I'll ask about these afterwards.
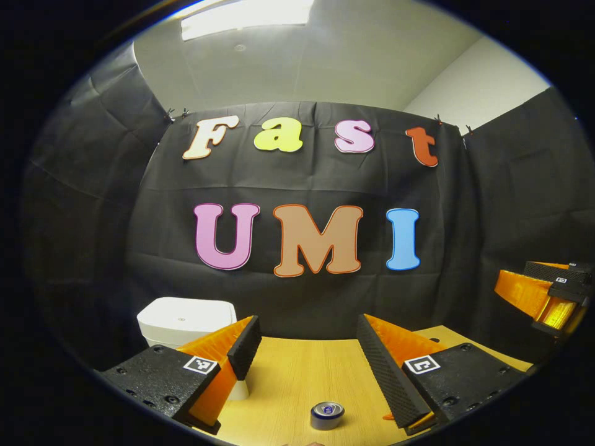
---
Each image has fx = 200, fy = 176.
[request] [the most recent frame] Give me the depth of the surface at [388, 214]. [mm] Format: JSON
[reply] {"estimate_mm": 685}
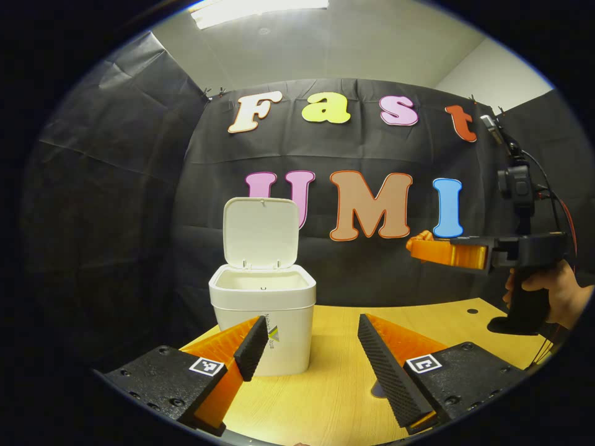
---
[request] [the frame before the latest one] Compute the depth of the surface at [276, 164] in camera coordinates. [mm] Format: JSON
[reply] {"estimate_mm": 778}
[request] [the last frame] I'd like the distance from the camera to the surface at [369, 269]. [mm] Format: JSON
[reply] {"estimate_mm": 724}
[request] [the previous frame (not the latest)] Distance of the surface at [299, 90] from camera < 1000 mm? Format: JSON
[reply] {"estimate": false}
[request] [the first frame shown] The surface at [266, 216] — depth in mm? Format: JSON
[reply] {"estimate_mm": 724}
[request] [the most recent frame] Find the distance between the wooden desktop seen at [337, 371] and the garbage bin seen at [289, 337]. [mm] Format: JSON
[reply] {"estimate_mm": 203}
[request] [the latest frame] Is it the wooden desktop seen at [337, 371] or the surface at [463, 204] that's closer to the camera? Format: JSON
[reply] {"estimate": "wooden desktop seen at [337, 371]"}
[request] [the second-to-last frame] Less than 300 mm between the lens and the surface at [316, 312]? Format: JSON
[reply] {"estimate": false}
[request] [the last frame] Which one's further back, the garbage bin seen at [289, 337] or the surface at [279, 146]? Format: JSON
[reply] {"estimate": "surface at [279, 146]"}
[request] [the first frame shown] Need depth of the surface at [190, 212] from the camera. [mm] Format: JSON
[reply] {"estimate_mm": 751}
